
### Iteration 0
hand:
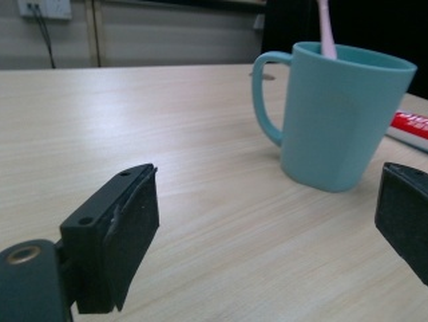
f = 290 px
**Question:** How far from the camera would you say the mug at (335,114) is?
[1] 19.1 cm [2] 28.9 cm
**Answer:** [1]

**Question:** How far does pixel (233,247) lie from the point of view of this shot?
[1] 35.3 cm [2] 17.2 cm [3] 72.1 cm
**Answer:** [2]

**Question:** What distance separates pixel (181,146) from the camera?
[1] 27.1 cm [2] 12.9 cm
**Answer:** [1]

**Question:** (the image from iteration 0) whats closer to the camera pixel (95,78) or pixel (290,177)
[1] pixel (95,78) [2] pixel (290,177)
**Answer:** [2]

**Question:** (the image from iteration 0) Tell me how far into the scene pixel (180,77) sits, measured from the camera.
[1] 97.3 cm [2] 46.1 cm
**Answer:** [2]


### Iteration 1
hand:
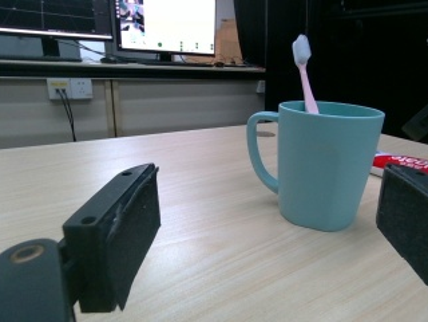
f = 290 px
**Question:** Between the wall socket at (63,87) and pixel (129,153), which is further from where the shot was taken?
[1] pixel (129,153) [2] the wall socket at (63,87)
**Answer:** [2]

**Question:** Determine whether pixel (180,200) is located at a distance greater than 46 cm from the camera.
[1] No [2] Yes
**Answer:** [1]

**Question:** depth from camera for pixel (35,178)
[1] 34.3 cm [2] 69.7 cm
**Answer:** [1]

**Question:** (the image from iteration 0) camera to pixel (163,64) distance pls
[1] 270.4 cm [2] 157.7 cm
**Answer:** [2]

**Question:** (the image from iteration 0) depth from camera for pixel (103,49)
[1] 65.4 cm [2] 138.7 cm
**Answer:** [2]

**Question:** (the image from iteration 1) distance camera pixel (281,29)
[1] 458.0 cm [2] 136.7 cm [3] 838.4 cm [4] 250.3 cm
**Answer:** [2]

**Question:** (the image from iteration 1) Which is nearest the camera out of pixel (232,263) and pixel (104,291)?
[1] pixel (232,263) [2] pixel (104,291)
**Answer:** [2]

